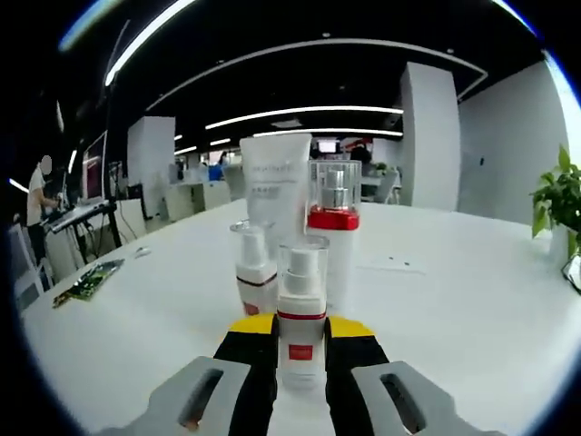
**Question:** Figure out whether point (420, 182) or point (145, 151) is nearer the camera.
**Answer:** point (420, 182)

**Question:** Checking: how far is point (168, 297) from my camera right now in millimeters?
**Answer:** 218

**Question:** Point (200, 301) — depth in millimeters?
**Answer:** 223

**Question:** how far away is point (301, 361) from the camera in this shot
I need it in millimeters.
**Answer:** 98

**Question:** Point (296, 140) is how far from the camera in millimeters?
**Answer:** 134

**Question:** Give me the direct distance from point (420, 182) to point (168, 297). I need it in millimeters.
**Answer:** 2673

